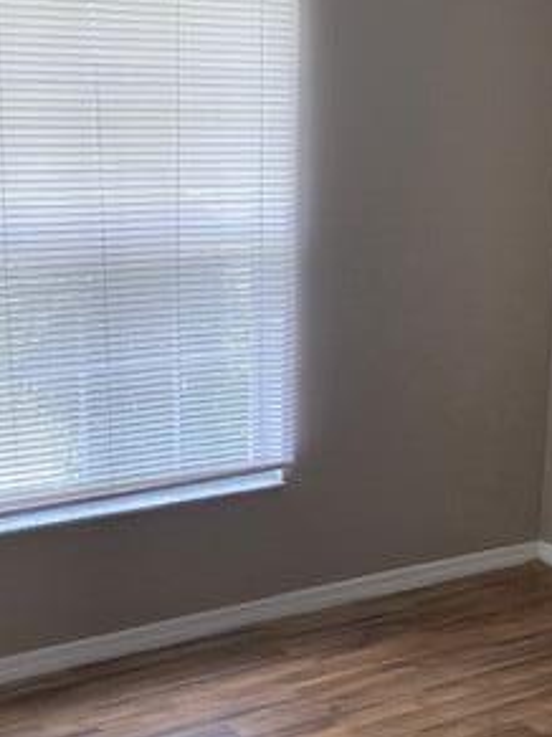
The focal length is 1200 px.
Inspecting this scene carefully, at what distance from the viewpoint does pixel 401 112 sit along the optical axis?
379 centimetres

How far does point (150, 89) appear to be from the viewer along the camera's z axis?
331 cm

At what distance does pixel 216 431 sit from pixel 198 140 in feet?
2.72

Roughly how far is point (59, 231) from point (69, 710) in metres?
1.28

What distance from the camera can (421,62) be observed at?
12.5 ft

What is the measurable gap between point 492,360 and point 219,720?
167 cm

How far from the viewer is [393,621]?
12.4 ft

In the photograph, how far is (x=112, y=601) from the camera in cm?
345

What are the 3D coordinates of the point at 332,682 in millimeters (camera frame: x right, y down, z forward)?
(162, 882, 3310)

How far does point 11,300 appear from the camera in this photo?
3151mm

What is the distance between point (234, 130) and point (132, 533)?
118cm

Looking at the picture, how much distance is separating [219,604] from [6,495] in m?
0.81

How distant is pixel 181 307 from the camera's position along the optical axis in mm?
3443

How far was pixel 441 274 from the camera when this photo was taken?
396 cm

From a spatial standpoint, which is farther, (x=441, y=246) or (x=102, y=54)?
(x=441, y=246)

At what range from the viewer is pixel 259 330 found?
3.60 meters

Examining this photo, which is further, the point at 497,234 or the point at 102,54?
the point at 497,234

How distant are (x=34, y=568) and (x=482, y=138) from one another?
6.48ft

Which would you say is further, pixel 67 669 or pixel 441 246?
pixel 441 246

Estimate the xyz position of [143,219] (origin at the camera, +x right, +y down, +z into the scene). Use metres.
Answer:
(-0.37, -0.41, 3.35)

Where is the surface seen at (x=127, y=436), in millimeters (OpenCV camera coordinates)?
(-423, 196, 3403)
